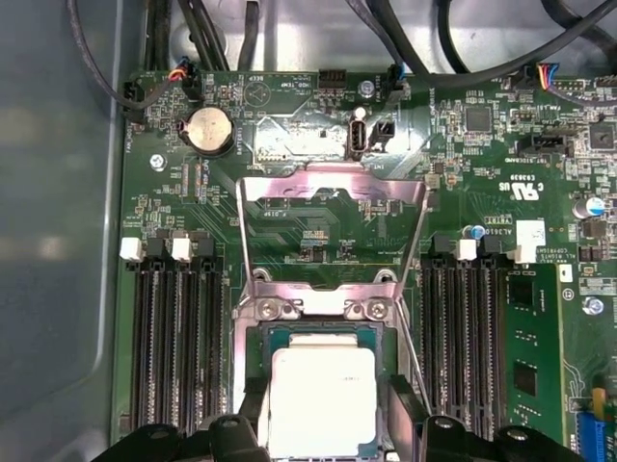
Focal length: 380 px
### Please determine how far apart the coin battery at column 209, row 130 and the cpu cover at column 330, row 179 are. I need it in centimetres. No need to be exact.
6cm

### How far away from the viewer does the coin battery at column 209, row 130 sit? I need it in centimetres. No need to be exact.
17cm

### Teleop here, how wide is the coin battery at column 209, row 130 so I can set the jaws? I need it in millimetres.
22mm

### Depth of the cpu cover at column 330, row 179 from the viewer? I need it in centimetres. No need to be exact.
17cm

